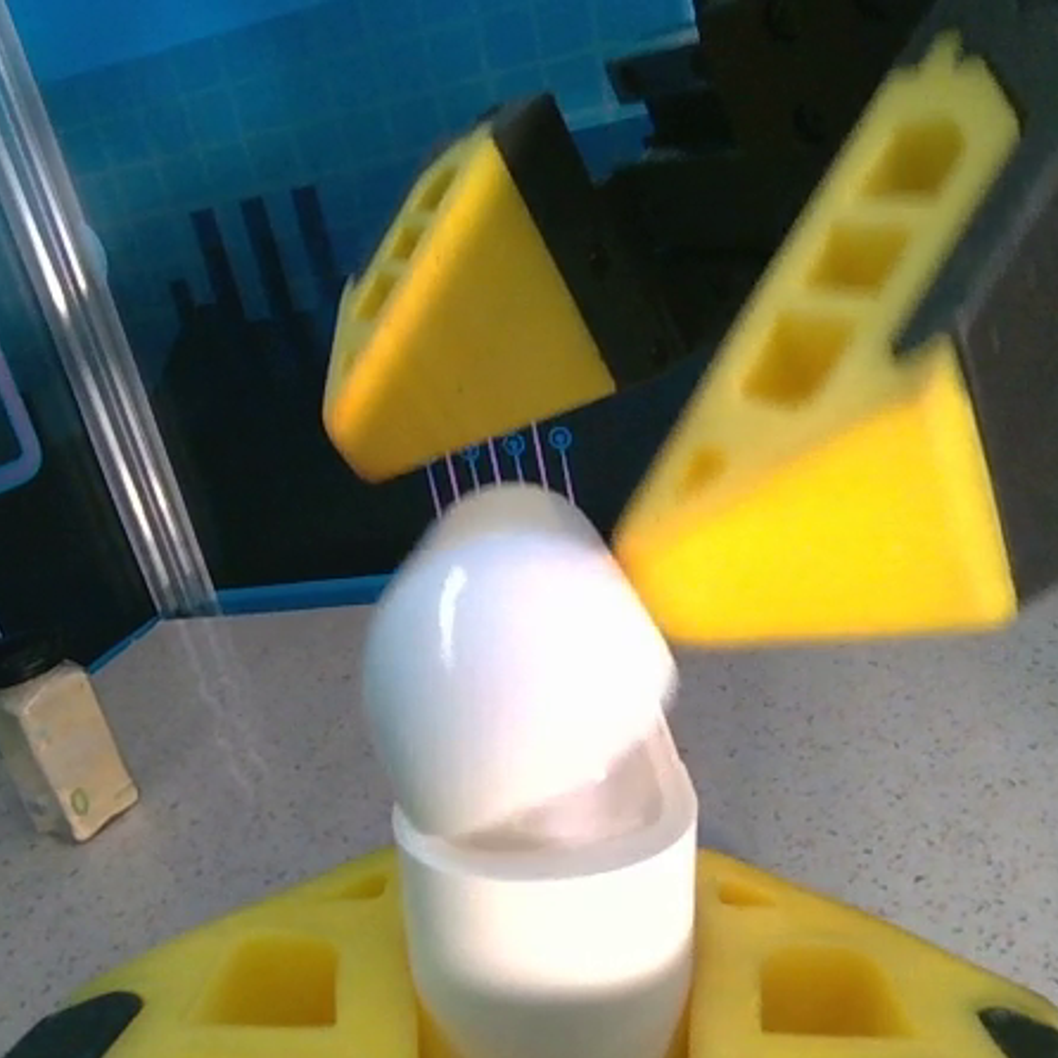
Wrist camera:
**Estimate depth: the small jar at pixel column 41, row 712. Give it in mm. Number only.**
448

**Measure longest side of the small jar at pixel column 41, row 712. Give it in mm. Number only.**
108

